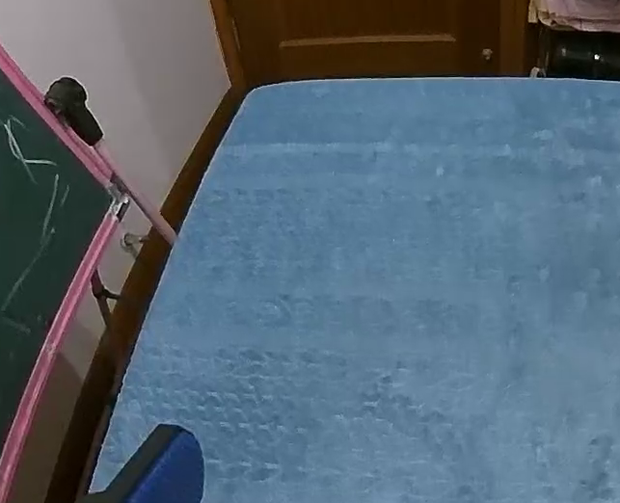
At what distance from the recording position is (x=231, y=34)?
175.9cm

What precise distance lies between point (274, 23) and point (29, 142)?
1179mm

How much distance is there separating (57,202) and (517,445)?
62.4cm

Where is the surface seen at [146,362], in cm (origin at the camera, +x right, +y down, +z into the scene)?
(-12.9, 8.4, 44.3)

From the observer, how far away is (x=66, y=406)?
1.149 m

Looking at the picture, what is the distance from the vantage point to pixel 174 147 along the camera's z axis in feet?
5.184

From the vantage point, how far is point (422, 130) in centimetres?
57.2

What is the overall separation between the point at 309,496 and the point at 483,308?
0.600 feet

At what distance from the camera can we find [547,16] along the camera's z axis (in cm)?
114.0

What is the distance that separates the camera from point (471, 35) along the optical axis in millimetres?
1587

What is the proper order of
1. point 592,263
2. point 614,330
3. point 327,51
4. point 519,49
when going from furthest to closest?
1. point 327,51
2. point 519,49
3. point 592,263
4. point 614,330

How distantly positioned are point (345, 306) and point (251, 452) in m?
0.131

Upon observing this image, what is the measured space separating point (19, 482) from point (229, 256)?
2.734ft

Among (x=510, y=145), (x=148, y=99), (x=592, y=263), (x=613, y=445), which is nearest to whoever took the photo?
(x=613, y=445)

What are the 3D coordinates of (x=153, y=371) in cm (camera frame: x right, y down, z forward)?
(-12.2, 8.9, 43.7)

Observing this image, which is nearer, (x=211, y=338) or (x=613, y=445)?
(x=613, y=445)

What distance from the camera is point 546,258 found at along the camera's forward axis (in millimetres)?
433

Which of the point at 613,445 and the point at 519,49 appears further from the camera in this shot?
the point at 519,49

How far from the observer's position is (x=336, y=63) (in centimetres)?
176.5

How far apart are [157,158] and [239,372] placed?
1181mm

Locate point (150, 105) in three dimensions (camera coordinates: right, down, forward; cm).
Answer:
(-41.4, -36.3, 144.0)

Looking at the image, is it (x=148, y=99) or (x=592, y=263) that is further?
(x=148, y=99)

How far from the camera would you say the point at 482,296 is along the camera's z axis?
1.384 ft
